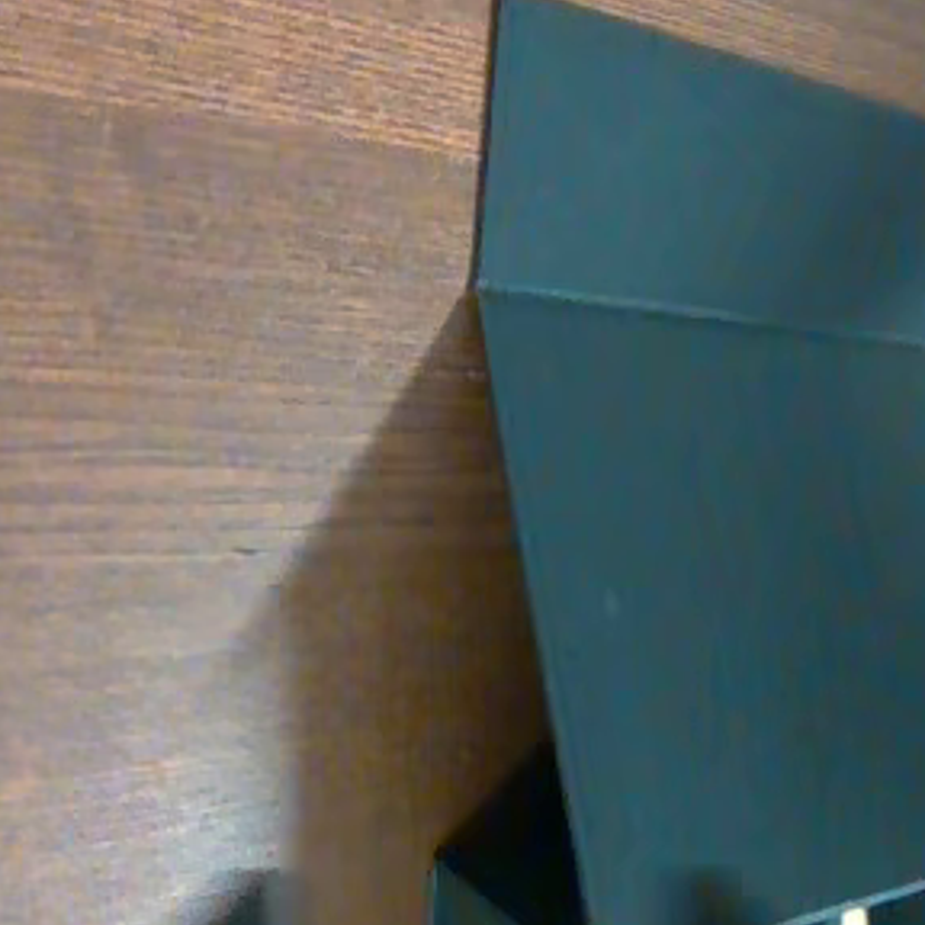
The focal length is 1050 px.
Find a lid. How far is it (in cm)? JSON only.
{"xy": [794, 714], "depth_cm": 29.9}
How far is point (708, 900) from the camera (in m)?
0.266
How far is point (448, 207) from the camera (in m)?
0.280
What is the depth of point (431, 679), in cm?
30.3
